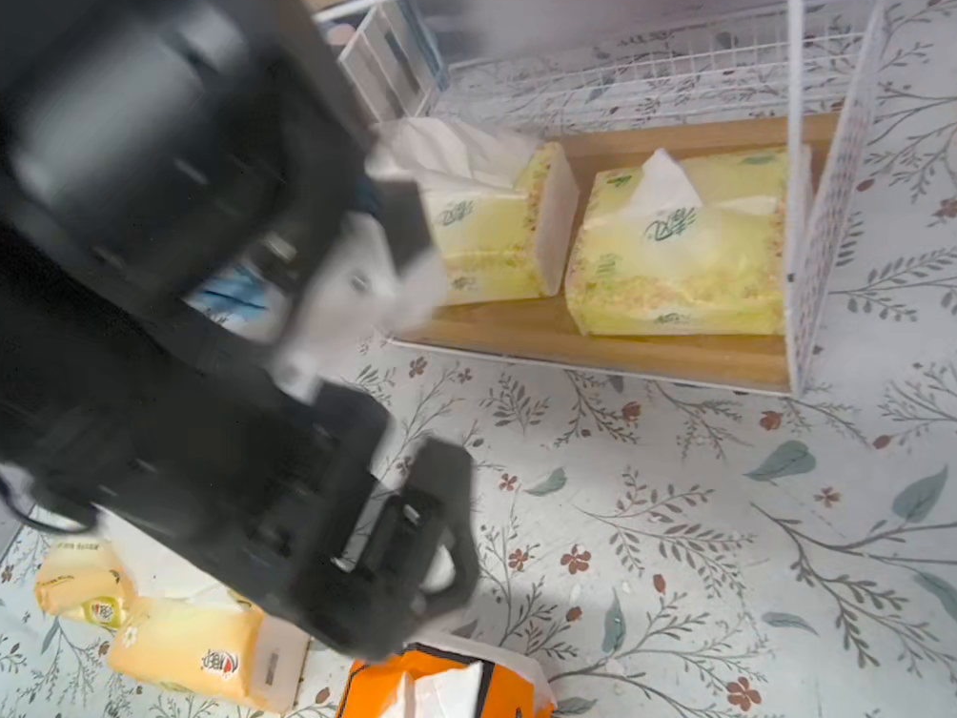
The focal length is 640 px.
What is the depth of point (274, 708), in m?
0.401
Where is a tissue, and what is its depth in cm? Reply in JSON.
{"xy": [682, 238], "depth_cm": 35.3}
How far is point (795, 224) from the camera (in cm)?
32.4
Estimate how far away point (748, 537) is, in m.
0.336
